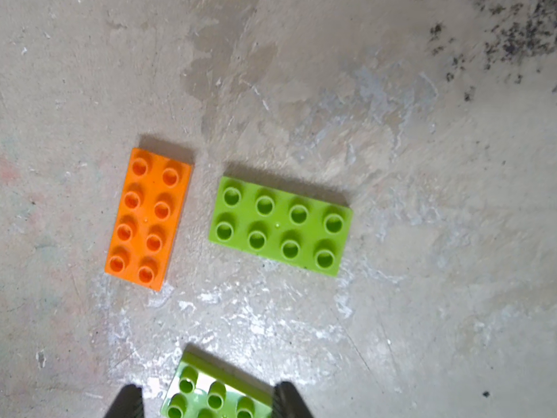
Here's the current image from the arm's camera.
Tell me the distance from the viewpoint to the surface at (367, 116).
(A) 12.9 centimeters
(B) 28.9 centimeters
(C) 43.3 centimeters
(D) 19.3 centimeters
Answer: (D)
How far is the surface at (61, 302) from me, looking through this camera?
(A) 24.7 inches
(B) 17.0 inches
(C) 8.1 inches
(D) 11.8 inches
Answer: (C)
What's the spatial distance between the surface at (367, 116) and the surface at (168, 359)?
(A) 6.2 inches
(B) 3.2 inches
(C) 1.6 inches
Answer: (A)
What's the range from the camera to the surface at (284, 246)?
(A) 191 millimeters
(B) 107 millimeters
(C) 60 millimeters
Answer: (A)
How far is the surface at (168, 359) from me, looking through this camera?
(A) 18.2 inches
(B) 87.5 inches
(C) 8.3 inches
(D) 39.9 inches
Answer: (C)
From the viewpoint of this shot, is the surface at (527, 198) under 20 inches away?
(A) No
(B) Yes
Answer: (B)
